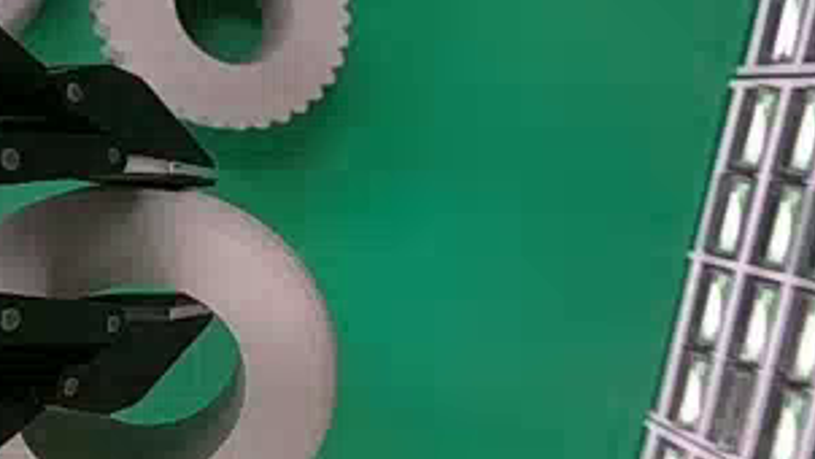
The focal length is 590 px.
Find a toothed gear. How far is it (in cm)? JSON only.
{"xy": [233, 95], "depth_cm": 25.6}
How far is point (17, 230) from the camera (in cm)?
13.6
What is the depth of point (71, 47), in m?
0.26
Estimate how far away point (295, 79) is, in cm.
26.9
